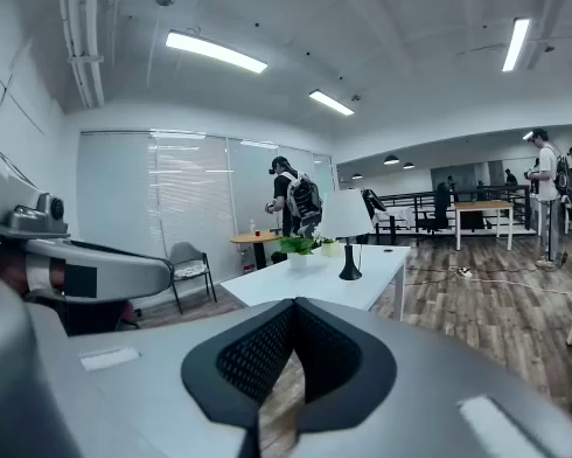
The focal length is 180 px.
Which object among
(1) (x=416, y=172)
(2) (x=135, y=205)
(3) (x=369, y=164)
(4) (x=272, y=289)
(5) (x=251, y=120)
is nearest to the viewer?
(4) (x=272, y=289)

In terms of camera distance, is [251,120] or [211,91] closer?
[211,91]

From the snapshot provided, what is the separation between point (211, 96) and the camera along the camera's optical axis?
7.684 feet

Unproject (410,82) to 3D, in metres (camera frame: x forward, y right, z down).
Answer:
(2.470, 2.571, -3.042)

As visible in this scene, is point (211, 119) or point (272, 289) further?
point (211, 119)

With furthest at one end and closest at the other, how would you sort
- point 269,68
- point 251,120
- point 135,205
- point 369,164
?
point 369,164 > point 251,120 > point 269,68 > point 135,205

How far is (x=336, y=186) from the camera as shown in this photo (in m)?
4.498

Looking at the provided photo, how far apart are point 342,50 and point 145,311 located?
4.670 m

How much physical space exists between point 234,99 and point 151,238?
8.446ft

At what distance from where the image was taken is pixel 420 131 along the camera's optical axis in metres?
2.722

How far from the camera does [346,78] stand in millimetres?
2690

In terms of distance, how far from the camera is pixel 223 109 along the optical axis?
8.206 ft

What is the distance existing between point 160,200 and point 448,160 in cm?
557.9

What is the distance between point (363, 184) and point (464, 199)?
2689 millimetres

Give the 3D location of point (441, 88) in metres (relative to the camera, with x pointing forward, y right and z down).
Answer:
(2.085, 3.029, -2.720)

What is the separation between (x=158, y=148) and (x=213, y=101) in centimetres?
120.4

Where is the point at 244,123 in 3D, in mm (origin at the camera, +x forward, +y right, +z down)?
(2765, -751, -1831)

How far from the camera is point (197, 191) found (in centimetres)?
236.3

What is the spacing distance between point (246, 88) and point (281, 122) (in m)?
0.994

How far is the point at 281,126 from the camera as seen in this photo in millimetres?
3287

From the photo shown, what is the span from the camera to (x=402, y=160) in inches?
151.53

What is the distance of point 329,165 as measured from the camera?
4352 mm
